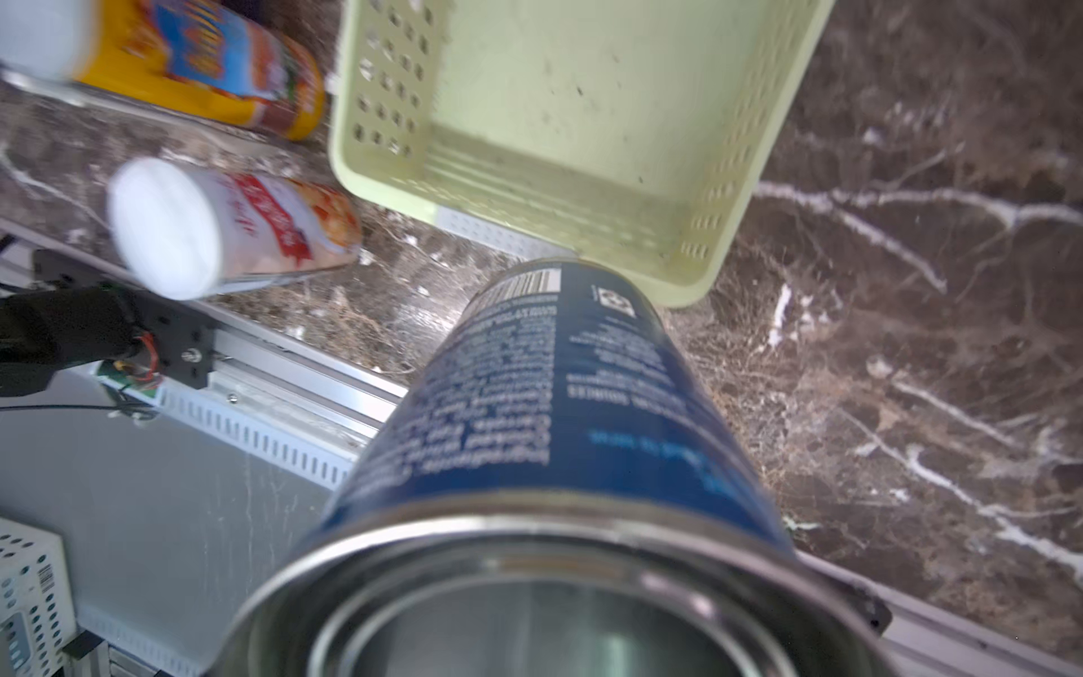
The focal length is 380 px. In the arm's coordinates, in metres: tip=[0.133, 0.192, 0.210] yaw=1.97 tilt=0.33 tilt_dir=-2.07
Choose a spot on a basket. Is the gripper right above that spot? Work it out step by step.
Basket: at (581, 123)
Spot straight below the gripper: (594, 353)
Gap right in the picture ≈ -0.014 m
Gap up in the picture ≈ 0.148 m
Picture right, in the arm's axes = (cos(yaw), sin(yaw)) = (cos(1.97), sin(1.97)) = (-0.389, 0.921)
Picture up, in the arm's axes = (-sin(yaw), cos(yaw)) = (-0.921, -0.389)
Move = gap right × picture right + gap up × picture up = -0.014 × (-0.389, 0.921) + 0.148 × (-0.921, -0.389) = (-0.131, -0.070) m
Target = tip + move = (0.133, 0.192) + (-0.131, -0.070) = (0.002, 0.122) m
Distance to move = √((-0.131)² + (-0.070)²) = 0.149 m
Lined up (within 0.02 m)? 0.149 ≥ 0.02, so no
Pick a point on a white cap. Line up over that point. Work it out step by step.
White cap: at (163, 219)
Spot straight below the gripper: (594, 353)
Gap right in the picture ≈ -0.211 m
Gap up in the picture ≈ 0.084 m
Picture right, in the arm's axes = (cos(yaw), sin(yaw)) = (cos(1.97), sin(1.97)) = (-0.389, 0.921)
Picture up, in the arm's axes = (-sin(yaw), cos(yaw)) = (-0.921, -0.389)
Move = gap right × picture right + gap up × picture up = -0.211 × (-0.389, 0.921) + 0.084 × (-0.921, -0.389) = (0.005, -0.227) m
Target = tip + move = (0.133, 0.192) + (0.005, -0.227) = (0.138, -0.035) m
Distance to move = √(0.005² + (-0.227)²) = 0.227 m
Already lined up (within 0.02 m)? 0.227 ≥ 0.02, so no
